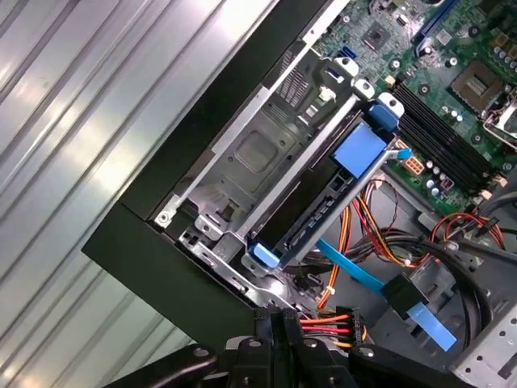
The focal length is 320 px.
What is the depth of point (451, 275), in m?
0.292
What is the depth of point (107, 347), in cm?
35.7
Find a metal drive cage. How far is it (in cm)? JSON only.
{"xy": [251, 165], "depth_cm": 33.9}
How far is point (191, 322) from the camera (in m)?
0.177
